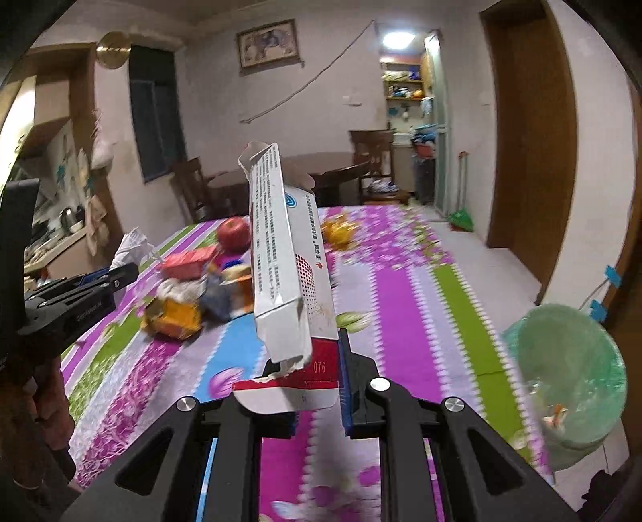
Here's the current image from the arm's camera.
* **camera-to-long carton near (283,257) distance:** 8.4cm
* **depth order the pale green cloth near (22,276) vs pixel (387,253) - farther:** not in the image
